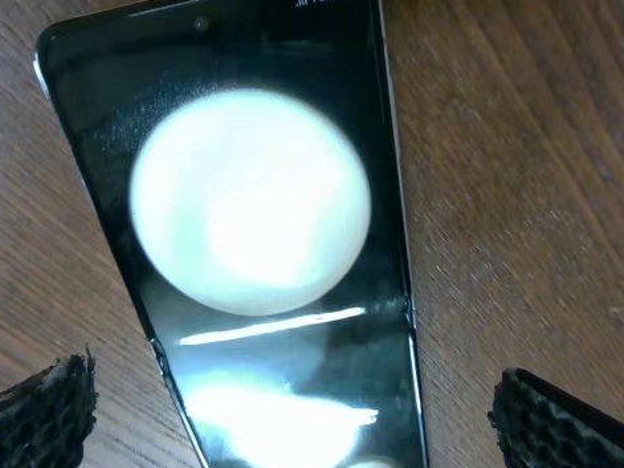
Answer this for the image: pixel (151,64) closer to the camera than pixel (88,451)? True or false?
true

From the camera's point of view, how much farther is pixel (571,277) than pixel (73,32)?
Subtracting the depth of pixel (73,32) from that of pixel (571,277) gives 1.4 inches.

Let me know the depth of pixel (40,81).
The z-distance from the camera to pixel (40,81) is 3.9 inches.

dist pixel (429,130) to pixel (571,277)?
The distance separating pixel (429,130) and pixel (571,277) is roughly 2.5 inches.

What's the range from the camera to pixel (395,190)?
The distance from the camera to pixel (395,190) is 4.3 inches.

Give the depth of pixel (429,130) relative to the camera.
The distance between the lens and pixel (429,130) is 4.3 inches.

